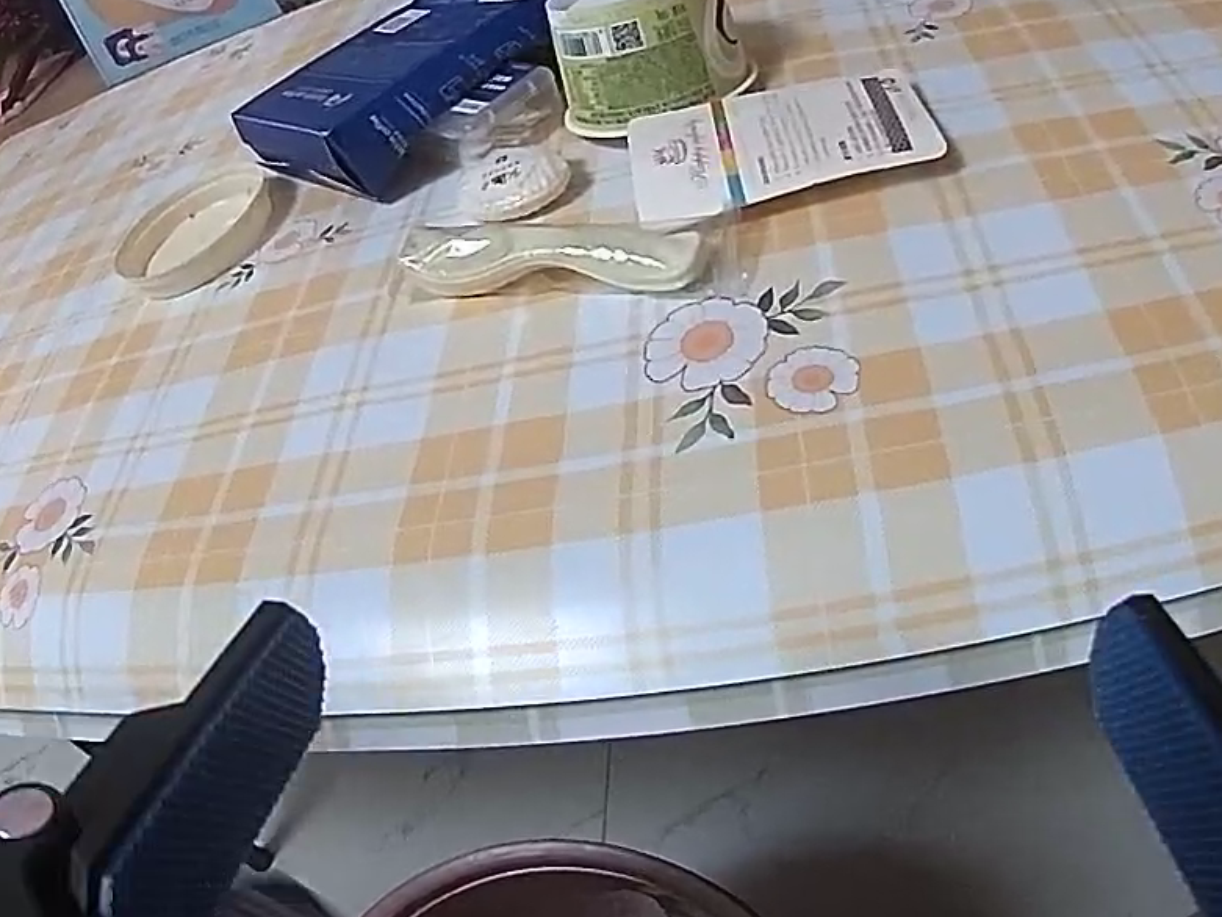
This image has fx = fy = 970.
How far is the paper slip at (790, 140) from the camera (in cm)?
35.2
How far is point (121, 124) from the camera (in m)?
0.636
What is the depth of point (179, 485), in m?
0.307
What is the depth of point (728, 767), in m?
0.690
